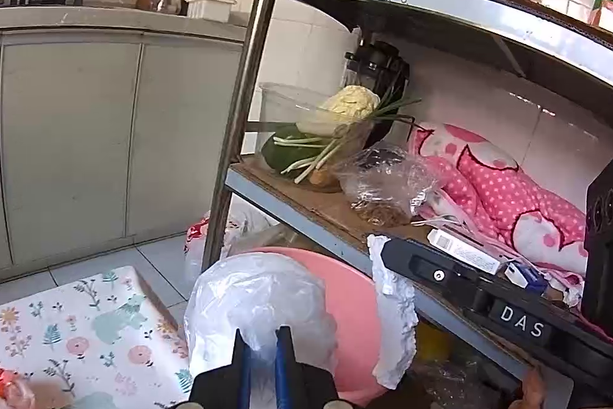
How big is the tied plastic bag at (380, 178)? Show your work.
Actual size ≈ 14.8 cm
Edges: (352, 156), (417, 209)
Apparent size = sqrt((417 - 352)^2 + (209 - 156)^2) = 84 px
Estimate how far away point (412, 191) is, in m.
0.61
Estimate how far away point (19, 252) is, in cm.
94.9
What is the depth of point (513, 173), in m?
0.61
